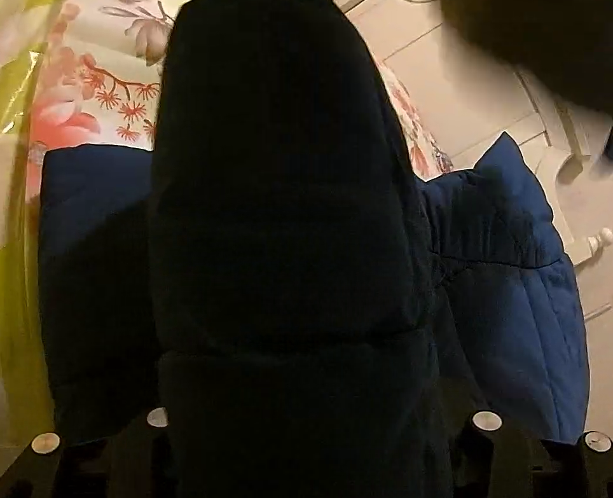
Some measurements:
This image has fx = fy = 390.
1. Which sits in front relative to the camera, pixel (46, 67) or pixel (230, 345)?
pixel (230, 345)
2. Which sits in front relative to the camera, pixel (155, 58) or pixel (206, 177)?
pixel (206, 177)
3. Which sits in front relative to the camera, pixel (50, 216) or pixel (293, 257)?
pixel (293, 257)
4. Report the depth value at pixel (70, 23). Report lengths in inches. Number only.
6.4
